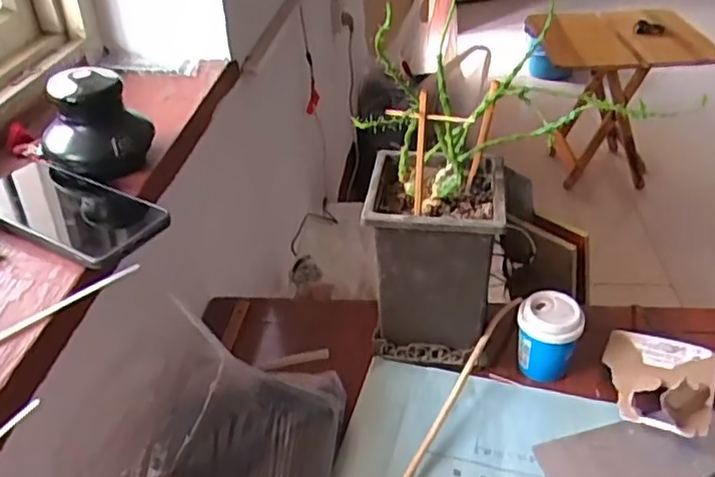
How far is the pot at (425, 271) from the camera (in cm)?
63.8
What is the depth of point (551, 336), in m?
0.60
